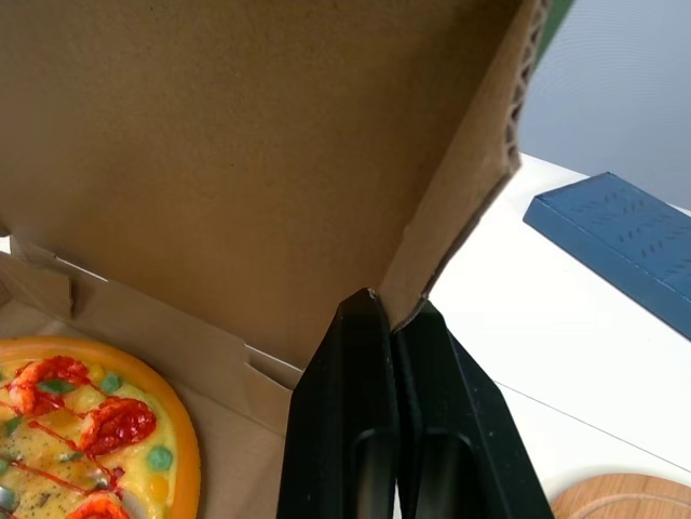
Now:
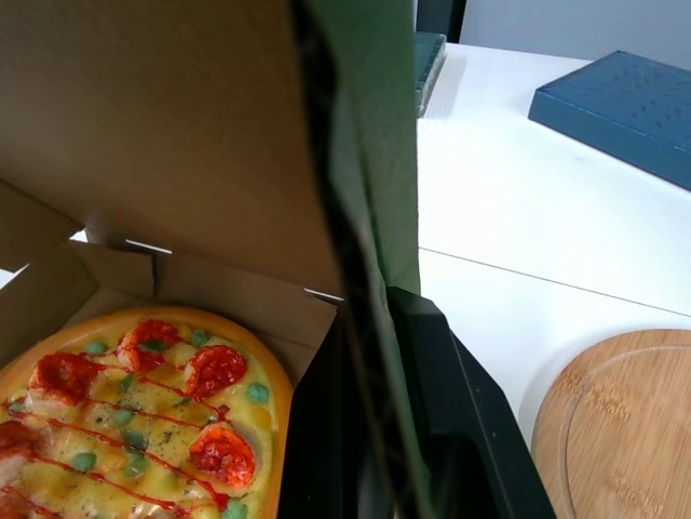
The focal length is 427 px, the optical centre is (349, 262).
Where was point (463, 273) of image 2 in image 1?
hidden
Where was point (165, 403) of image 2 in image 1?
[52, 457]
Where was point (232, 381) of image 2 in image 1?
[135, 440]
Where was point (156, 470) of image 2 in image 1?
out of view
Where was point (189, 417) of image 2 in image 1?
[75, 478]
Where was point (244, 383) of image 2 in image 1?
[148, 444]
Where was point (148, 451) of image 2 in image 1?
[15, 514]
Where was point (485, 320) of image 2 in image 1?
hidden
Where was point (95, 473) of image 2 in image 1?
out of view
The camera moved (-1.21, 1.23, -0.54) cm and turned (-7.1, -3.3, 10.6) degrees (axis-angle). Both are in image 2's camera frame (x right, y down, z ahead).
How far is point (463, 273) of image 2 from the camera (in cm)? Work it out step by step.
Same point in image 1: hidden, so can't triangulate
Depth: about 29.5 cm
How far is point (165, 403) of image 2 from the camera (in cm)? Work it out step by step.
Same point in image 1: (52, 457)
Lens distortion: small
With the camera's turn undone = (52, 457) rotated by (7.1, 3.3, -10.6) degrees = (133, 435)
Shift in x = 133 - 165 = -32 px
Pixels from centre = 133 - 349 = -216 px
Depth = (focal length * move right - pixels from centre * move ahead) / shift = (427 * (-1.21) - (-216) * (-0.54)) / (-32) = (-516.67 - 116.64) / (-32) = -633.31 / (-32) = 19.8 cm
